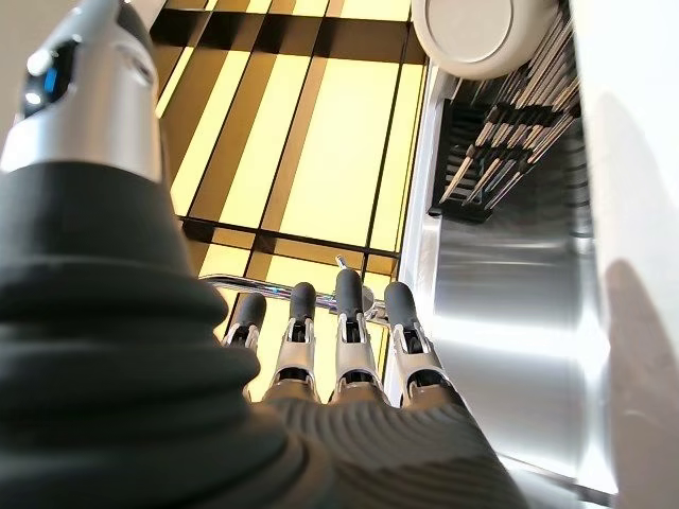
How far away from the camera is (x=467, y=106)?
0.547 m

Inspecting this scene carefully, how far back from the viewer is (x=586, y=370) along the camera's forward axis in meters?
0.390

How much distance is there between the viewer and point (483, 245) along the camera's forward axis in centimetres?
46.2

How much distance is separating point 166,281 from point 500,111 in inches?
13.52

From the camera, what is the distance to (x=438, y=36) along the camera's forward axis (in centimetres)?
44.1

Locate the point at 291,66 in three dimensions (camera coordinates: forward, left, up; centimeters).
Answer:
(88.4, 6.5, 45.4)

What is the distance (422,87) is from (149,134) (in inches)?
34.03

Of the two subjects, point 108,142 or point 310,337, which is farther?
point 310,337

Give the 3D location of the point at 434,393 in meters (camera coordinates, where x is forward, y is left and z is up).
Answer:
(0.090, -0.032, -0.042)

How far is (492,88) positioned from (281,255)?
0.456m

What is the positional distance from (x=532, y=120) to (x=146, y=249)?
36.4cm

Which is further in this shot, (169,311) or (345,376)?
(345,376)

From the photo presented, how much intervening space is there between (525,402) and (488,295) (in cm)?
12.5

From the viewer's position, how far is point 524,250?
45.1 cm

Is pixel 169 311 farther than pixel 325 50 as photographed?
No

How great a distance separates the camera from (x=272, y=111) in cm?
82.6

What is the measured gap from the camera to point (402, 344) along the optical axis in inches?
4.36

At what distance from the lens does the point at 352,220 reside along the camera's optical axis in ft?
2.219

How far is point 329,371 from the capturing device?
0.581 meters

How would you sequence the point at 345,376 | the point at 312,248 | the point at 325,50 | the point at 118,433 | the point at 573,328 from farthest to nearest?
the point at 325,50, the point at 312,248, the point at 573,328, the point at 345,376, the point at 118,433

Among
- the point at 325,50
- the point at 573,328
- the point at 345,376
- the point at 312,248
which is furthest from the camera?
the point at 325,50

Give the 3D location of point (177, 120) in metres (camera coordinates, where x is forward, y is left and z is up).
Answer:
(0.843, 0.347, 0.296)

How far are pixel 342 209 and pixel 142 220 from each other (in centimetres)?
63.8
